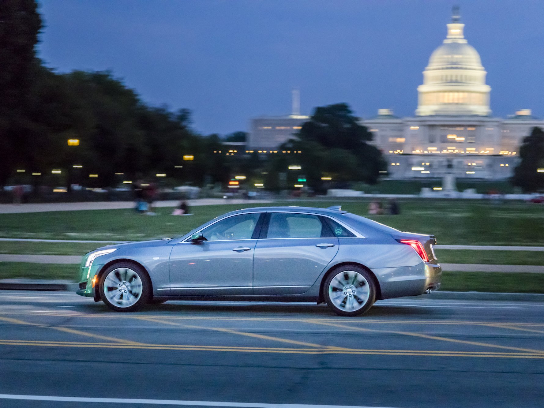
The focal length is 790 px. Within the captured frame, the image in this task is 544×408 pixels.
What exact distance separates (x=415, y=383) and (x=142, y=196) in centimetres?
3369

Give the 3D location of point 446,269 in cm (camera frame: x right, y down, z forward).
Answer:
(377, 142, 1705)

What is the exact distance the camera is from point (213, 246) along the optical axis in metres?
10.5

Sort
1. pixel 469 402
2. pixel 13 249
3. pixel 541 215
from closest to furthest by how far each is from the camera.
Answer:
pixel 469 402 → pixel 13 249 → pixel 541 215

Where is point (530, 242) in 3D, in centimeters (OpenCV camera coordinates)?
(873, 131, 2672)

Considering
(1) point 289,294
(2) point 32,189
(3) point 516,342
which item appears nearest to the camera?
(3) point 516,342

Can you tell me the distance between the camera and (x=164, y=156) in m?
71.3

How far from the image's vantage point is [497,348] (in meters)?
8.20

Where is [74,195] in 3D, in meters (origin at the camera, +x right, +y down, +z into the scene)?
(-15.39, -0.69, 61.68)

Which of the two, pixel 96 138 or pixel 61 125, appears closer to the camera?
pixel 61 125

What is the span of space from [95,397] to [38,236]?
20.8m

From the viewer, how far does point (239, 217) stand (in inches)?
422

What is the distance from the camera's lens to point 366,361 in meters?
7.54

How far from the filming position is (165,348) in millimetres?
8132

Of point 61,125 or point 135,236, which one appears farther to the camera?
point 61,125

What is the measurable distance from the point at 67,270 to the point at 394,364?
10.1 metres

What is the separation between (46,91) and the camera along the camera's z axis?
169ft

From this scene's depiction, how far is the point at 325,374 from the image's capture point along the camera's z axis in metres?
6.95

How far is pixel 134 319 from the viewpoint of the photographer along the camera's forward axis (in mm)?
10046

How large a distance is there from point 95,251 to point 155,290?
1.02m

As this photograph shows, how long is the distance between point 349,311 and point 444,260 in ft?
31.6

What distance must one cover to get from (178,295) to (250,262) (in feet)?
3.51

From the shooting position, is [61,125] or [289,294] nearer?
[289,294]
